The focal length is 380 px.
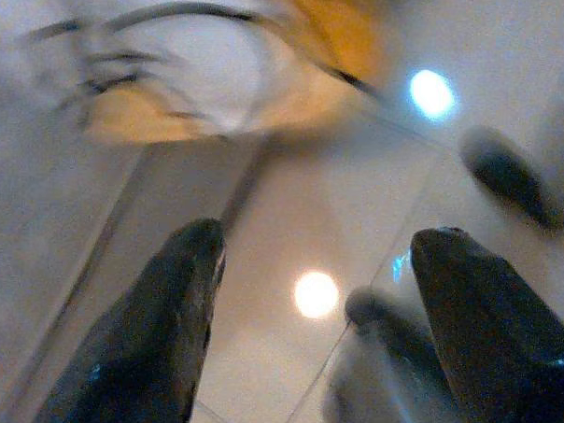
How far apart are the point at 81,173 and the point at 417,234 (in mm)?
290

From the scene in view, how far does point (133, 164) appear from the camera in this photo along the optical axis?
0.35 metres

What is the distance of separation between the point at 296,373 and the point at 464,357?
675 millimetres

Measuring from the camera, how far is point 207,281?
86 millimetres

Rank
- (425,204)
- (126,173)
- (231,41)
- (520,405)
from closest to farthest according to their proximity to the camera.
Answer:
1. (520,405)
2. (231,41)
3. (126,173)
4. (425,204)

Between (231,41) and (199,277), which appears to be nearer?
(199,277)

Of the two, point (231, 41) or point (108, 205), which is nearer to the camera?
point (231, 41)

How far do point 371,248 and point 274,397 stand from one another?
1.083ft

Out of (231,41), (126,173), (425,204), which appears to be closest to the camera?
(231,41)

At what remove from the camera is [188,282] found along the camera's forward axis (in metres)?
0.07

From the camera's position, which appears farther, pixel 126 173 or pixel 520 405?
pixel 126 173

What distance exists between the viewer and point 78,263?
35.9 centimetres

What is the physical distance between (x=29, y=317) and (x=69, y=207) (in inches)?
4.51

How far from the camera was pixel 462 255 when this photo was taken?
0.261 feet

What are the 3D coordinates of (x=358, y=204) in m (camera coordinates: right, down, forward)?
(0.141, -0.014, 0.698)

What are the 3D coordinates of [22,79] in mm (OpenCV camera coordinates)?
(-163, -83, 241)

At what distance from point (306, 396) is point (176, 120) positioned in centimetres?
59.3

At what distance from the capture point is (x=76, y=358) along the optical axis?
0.06 m

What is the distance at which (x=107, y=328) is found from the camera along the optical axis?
0.06 m

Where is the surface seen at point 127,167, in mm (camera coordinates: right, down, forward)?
(-139, -39, 344)

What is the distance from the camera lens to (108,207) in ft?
1.16

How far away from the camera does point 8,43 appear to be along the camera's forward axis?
0.23 metres

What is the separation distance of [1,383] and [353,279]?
51.1cm
